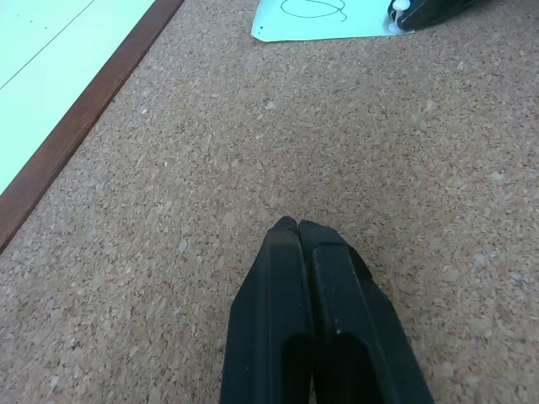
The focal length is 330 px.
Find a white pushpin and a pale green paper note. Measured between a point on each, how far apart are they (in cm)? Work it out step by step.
White pushpin: at (396, 29), depth ≈ 14.5 cm
Pale green paper note: at (281, 20), depth ≈ 16.3 cm
Gap in the image plane ≈ 5.2 cm
Depth gap = 16.3 - 14.5 = 1.8 cm
Distance = √(gap in the image plane² + depth gap²) = √(5.2² + 1.8²) = 5.5 cm
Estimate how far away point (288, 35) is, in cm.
15.6
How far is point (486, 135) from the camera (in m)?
0.11
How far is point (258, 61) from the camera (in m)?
0.15
